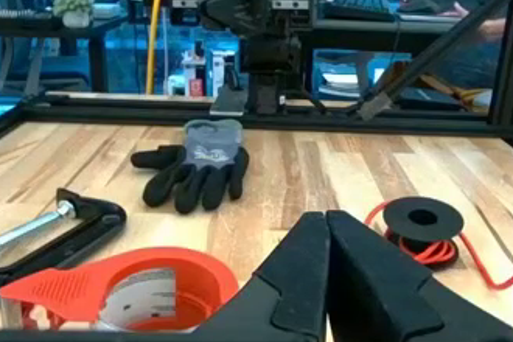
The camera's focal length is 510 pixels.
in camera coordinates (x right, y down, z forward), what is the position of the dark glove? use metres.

(-0.074, 0.020, 0.577)

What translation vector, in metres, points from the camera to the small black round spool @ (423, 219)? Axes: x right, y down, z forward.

(0.139, 0.064, 0.447)

